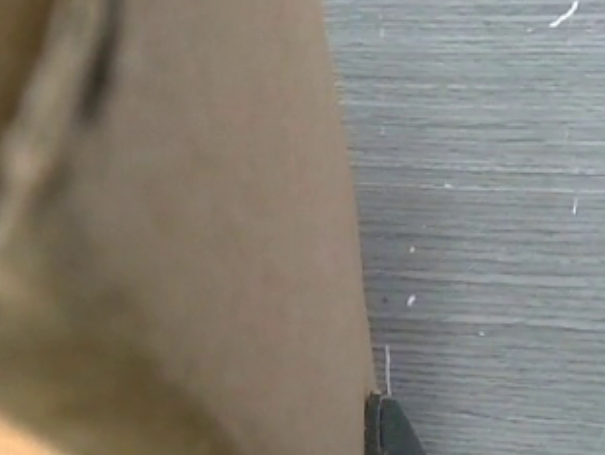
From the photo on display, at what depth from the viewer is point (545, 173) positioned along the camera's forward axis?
258 mm

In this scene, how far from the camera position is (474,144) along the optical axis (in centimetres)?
26.7

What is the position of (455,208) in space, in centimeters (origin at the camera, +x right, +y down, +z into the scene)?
(5.3, -0.6, 26.4)

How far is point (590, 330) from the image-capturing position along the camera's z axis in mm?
242

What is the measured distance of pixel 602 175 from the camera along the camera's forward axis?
25.3cm

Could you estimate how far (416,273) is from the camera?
0.263m

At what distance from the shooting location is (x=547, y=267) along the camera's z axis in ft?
0.823

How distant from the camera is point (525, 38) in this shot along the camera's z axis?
27.1 centimetres

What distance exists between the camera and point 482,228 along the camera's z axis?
260 millimetres

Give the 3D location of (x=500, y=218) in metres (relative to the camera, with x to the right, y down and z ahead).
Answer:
(0.067, -0.003, 0.259)

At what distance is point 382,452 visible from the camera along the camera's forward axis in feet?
0.351

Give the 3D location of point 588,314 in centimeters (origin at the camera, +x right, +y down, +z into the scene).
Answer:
(9.3, 2.8, 24.4)
